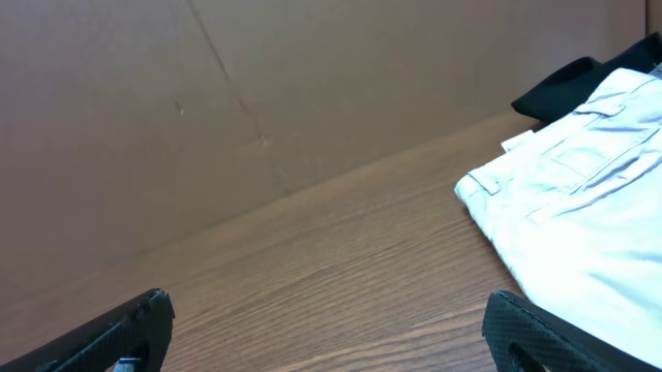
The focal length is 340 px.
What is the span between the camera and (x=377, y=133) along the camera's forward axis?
60.3 centimetres

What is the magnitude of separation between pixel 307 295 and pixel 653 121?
15.01 inches

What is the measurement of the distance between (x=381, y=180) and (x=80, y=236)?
1.992 feet

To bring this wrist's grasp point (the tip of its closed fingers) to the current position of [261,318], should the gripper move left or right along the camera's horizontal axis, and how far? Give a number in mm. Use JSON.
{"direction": "left", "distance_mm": 76}

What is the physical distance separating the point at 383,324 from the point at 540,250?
0.150m

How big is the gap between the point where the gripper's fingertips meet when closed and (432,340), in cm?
22.1

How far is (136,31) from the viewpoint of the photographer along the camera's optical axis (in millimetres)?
512

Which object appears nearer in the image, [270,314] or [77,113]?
[270,314]

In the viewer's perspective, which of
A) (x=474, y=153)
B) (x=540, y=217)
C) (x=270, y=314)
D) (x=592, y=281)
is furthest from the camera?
(x=474, y=153)

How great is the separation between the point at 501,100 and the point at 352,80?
26.7cm

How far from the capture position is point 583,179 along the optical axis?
302 millimetres

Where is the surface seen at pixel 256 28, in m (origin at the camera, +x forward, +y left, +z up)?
(0.522, 0.112, 0.244)

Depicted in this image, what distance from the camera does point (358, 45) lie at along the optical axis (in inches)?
21.29

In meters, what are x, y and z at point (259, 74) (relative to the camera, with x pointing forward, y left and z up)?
(0.552, 0.113, 0.181)

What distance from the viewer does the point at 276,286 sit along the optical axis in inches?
16.52

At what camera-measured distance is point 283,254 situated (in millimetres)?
477

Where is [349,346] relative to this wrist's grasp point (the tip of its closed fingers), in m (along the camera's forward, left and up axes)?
(0.208, -0.019, -0.112)

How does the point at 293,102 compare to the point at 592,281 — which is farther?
the point at 293,102

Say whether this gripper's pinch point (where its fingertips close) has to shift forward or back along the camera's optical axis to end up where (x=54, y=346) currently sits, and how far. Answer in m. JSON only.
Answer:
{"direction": "back", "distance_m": 0.034}

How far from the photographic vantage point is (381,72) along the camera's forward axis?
55.9cm

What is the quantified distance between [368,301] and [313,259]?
0.117 m

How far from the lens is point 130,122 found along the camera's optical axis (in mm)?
572

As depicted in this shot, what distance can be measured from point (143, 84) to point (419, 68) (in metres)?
0.457

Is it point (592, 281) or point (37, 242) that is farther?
point (37, 242)

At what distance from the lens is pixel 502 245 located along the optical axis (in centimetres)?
30.2

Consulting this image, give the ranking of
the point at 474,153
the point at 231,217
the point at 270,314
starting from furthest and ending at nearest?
the point at 231,217, the point at 474,153, the point at 270,314

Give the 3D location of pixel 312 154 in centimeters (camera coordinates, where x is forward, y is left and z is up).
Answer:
(61.5, 2.8, 5.5)
